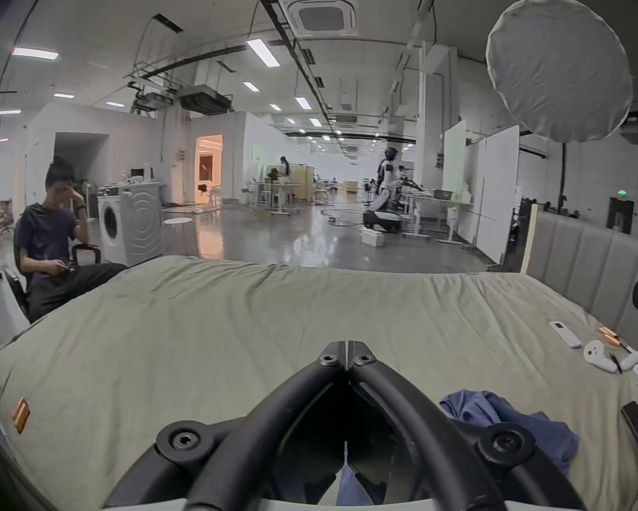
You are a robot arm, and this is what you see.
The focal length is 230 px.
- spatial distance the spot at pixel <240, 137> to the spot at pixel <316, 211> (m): 3.3
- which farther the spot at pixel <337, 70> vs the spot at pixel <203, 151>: spot at pixel <203, 151>
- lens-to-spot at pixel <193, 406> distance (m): 0.3
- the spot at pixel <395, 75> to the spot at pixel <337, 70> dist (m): 1.8
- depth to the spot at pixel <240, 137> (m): 6.2
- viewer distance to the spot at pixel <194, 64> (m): 4.9
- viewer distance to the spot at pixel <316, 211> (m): 5.9
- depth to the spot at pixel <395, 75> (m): 5.2
